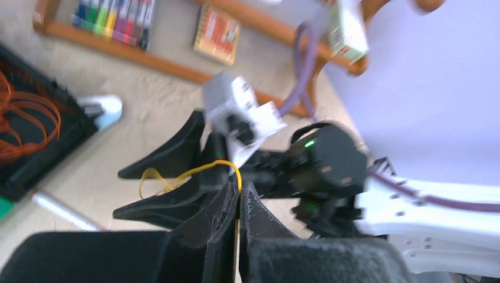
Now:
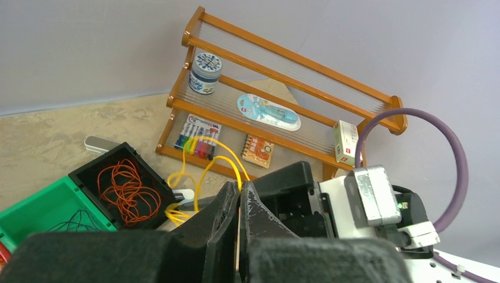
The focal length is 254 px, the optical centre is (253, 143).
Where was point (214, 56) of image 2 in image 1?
out of view
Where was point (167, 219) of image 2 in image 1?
[81, 145]
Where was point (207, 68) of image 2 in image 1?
out of view
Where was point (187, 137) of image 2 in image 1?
[96, 10]
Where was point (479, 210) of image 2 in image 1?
[477, 116]
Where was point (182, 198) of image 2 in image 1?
[100, 112]
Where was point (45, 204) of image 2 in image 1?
out of view
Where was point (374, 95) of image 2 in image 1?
out of view
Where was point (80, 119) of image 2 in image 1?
out of view
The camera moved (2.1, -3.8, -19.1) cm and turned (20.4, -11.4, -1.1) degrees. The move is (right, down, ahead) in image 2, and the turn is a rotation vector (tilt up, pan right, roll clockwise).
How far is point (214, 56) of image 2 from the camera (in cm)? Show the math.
Same point in image 1: out of view, so can't triangulate
Estimated depth ≈ 56.1 cm
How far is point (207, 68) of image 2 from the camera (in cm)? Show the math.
Same point in image 1: out of view, so can't triangulate
Estimated depth ≈ 53.3 cm
